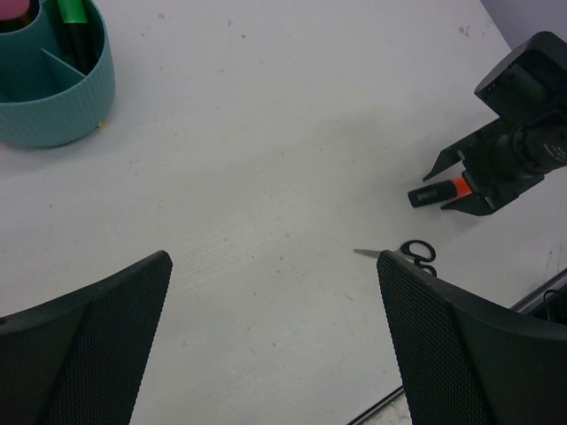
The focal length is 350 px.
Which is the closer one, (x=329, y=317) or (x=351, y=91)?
(x=329, y=317)

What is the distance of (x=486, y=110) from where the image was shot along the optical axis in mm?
593

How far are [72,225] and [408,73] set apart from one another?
1.723 feet

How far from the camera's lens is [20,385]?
71mm

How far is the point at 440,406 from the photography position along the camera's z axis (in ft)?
0.32

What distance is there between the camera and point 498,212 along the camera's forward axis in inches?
20.72

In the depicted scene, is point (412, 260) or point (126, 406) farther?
point (412, 260)

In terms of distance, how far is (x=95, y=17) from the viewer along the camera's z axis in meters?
0.32

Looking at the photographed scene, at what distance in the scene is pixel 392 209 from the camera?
466 millimetres

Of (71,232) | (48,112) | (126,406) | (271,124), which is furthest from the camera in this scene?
(271,124)

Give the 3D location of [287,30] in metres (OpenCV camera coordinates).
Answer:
(-0.002, -0.273, 0.506)

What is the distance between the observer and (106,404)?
10.1cm

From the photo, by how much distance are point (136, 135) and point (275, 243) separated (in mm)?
199

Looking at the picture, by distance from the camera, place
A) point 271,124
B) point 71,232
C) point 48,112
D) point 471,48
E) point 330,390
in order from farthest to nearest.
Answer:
point 471,48
point 271,124
point 330,390
point 71,232
point 48,112

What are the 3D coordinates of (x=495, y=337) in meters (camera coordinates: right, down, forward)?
(0.045, 0.026, 0.074)

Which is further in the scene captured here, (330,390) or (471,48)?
(471,48)

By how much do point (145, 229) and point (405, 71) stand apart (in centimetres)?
46.5

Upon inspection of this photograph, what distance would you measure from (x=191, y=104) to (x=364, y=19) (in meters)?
0.34

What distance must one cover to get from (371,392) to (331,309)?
0.328 ft

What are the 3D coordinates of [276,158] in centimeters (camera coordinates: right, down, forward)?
(-1.5, -7.1, 43.4)

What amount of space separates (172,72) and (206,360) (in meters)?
0.34

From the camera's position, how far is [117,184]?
365 mm

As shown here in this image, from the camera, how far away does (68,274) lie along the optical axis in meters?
0.33
